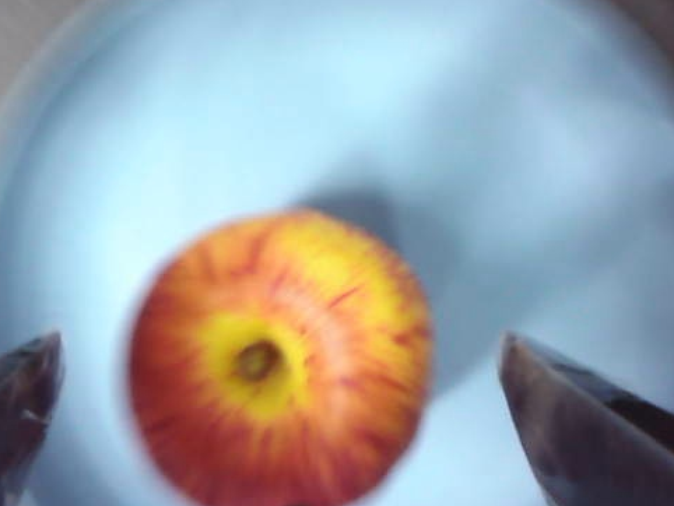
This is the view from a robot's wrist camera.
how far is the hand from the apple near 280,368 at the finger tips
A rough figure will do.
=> I estimate 1 centimeter.
